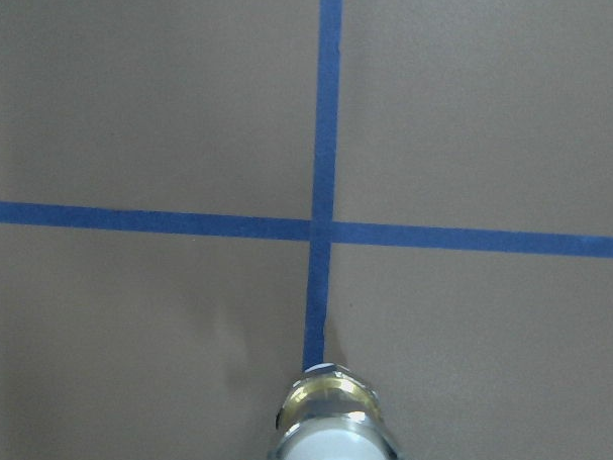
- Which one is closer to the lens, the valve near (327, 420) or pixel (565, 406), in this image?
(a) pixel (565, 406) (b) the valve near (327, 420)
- (b)
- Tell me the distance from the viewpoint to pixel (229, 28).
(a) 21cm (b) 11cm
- (a)
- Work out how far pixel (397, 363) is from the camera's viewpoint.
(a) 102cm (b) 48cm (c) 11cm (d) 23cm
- (d)
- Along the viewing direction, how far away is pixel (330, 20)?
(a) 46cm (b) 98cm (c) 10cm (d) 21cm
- (d)
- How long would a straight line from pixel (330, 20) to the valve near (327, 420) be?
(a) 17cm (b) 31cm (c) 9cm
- (a)
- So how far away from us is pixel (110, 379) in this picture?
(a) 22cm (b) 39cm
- (a)
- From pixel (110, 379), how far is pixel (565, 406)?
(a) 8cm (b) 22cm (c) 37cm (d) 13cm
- (b)
